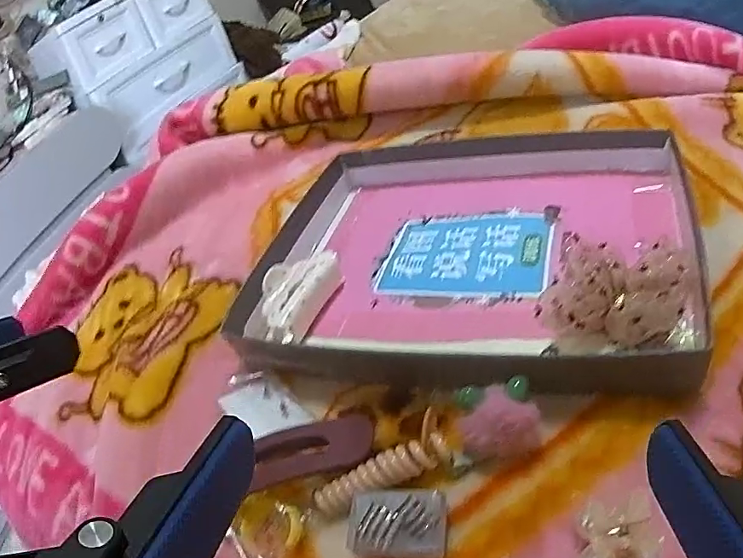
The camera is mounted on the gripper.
- Looking at the pink pompom at (499,430), how wide is it?
- about 41 mm
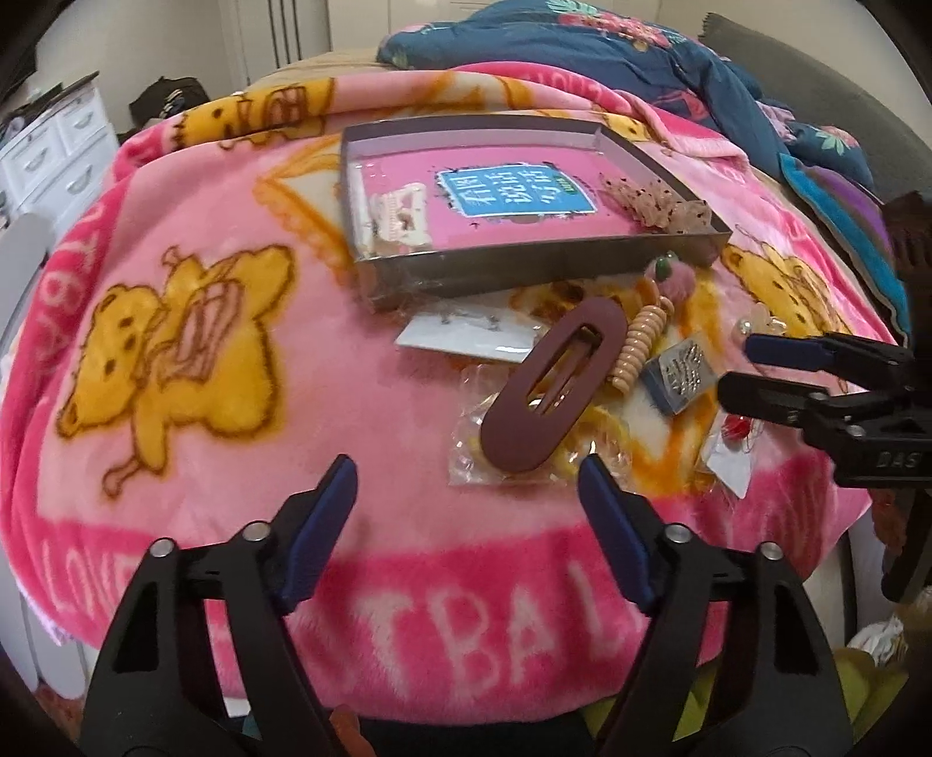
- Looking at the maroon oval hair clip at (522,432), how wide is it?
- about 33 mm
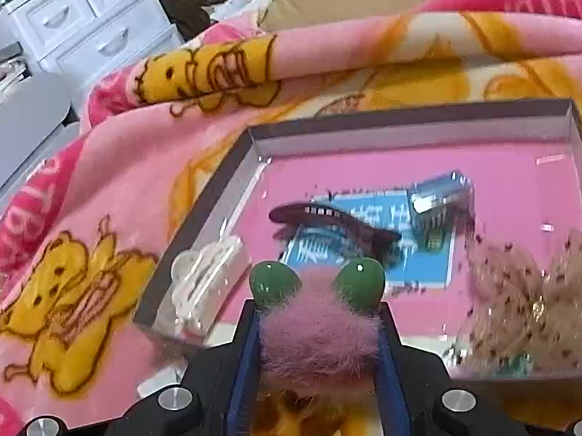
- Looking at the pink fluffy hair ornament at (317,323), how wide is it?
- about 31 mm
